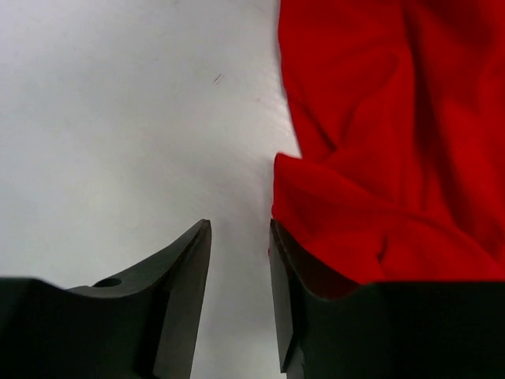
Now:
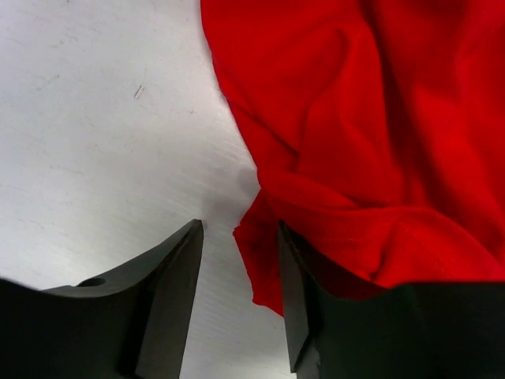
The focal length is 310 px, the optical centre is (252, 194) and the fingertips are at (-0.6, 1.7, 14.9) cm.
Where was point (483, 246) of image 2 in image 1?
[480, 247]
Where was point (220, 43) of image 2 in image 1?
[290, 47]
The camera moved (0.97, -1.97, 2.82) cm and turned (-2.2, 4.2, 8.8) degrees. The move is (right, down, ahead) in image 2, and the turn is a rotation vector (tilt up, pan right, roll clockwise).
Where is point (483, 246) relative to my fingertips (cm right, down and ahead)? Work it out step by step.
Match in image 1: (480, 247)
Lens distortion: small
With the camera's turn undone = (480, 247) rotated by (2.2, -4.2, -8.8) degrees = (450, 201)
Parallax in y = 201 − 246 = -45 px
Pixels from centre = 201 − 194 = 7 px
Depth = (focal length × move down − pixels from centre × move ahead) ÷ parallax = (310 × (-1.97) − 7 × 2.82) ÷ (-45) = (-610.7 − 19.74) ÷ (-45) = -630.44 ÷ (-45) = 14.0 cm
Right of the camera ≈ 10.6 cm
Down from the camera ≈ 2.4 cm
Offset = (right, down, depth) − fingertips = (10.6, 2.4, 14.0) − (-0.6, 1.7, 14.9) = (11.2, 0.7, -0.9) cm
Is that point where the fingertips would close? no
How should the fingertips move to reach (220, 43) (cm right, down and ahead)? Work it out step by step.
Match in image 1: (290, 47)
Lens distortion: small
With the camera's turn undone = (290, 47) rotated by (2.2, -4.2, -8.8) degrees = (244, 30)
Parallax in x = 244 − 220 = 24 px
Pixels from centre = 244 − 252 = -8 px
Depth = (focal length × move right − pixels from centre × move ahead) ÷ parallax = (310 × 0.97 − (-8) × 2.82) ÷ 24 = (300.7 − (-22.56)) ÷ 24 = 323.26 ÷ 24 = 13.5 cm
Right of the camera = (x − centre x) × depth ÷ focal length = (220 − 252) × 13.5 ÷ 310 = -1.4 cm
Down from the camera = (y − centre y) × depth ÷ focal length = (43 − 194) × 13.5 ÷ 310 = -6.6 cm
Offset = (right, down, depth) − fingertips = (-1.4, -6.6, 13.5) − (-0.6, 1.7, 14.9) = (-0.8, -8.3, -1.4) cm
Is that point where the fingertips would close? no
